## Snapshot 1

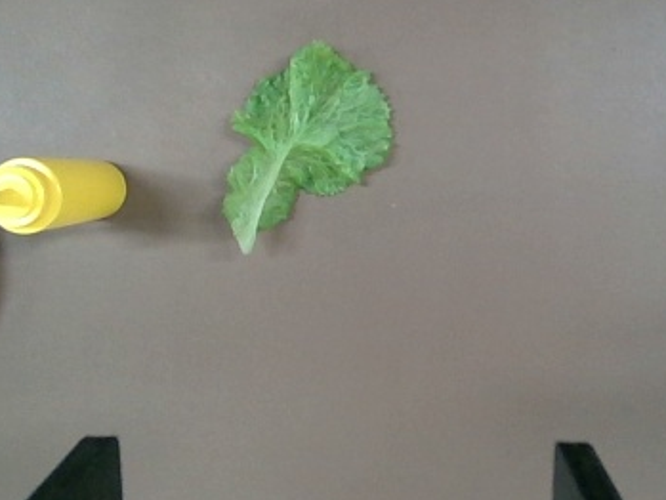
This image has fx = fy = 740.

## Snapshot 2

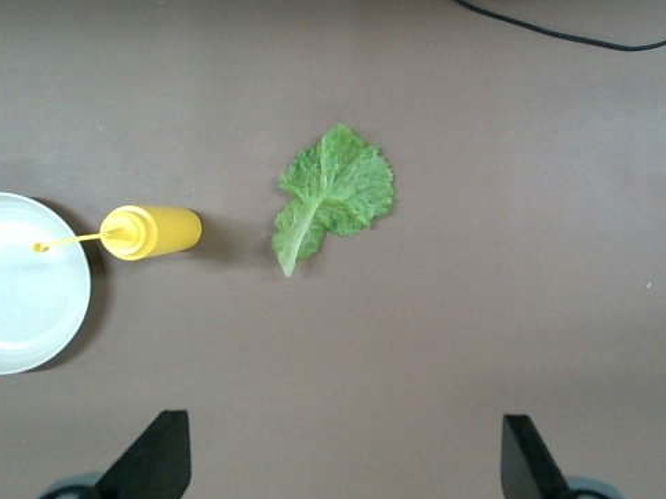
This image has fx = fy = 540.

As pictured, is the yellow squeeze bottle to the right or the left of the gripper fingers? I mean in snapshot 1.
left

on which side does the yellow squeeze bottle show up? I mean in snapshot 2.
left

